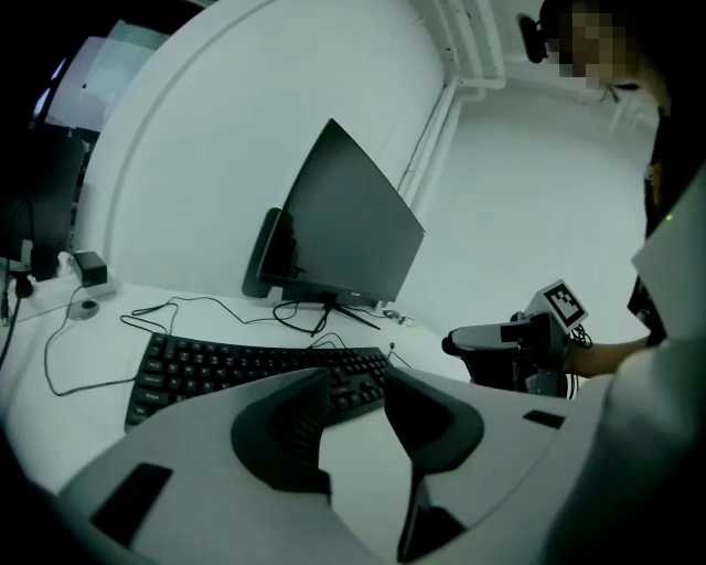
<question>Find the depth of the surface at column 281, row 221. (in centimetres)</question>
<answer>29.2</answer>
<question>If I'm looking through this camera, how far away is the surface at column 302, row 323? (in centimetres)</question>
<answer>43.4</answer>
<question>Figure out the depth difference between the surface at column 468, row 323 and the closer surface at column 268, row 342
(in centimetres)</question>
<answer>57.1</answer>
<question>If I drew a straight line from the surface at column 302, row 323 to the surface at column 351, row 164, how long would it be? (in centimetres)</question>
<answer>41.5</answer>
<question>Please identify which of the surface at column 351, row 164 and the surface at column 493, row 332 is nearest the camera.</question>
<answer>surface at column 493, row 332</answer>
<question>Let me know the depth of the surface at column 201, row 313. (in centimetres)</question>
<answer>26.7</answer>
